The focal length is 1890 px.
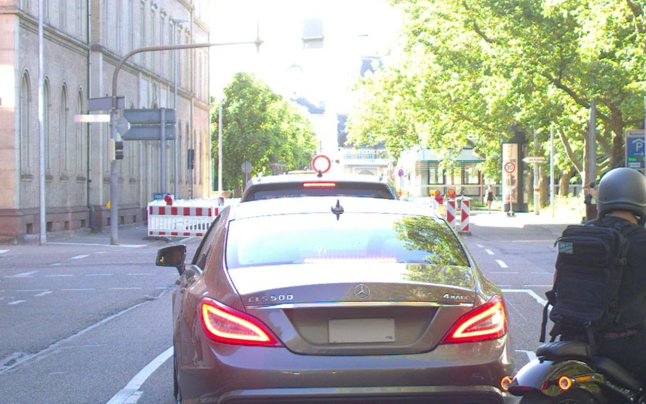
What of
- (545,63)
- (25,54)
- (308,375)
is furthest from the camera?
(545,63)

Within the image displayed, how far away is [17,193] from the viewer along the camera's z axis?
4863 centimetres

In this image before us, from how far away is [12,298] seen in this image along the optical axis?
87.8 ft

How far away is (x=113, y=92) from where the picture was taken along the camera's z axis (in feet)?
200

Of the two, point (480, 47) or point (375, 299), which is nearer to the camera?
point (375, 299)

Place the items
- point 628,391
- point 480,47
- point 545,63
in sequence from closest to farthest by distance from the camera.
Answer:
point 628,391 → point 545,63 → point 480,47

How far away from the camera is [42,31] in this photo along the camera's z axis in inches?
1969

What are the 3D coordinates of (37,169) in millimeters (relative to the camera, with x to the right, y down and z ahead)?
(-7361, -837, 48968)

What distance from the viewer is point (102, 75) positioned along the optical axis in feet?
199

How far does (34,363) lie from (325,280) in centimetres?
732

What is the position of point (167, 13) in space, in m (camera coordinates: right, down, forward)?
(-6.13, -7.42, 75.10)

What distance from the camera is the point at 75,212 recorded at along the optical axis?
54.7m

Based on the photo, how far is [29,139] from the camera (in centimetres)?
4863

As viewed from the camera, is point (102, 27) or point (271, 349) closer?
point (271, 349)

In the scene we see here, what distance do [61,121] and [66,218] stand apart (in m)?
5.23

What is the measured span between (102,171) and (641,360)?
172 feet

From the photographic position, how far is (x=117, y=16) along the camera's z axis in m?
61.0

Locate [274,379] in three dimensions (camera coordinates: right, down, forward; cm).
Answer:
(-25, 89, 956)

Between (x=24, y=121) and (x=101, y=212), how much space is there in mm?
11442

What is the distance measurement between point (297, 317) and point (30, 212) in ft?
130

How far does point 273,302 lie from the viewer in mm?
9730

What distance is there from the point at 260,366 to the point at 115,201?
2040 inches

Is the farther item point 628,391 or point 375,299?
point 375,299
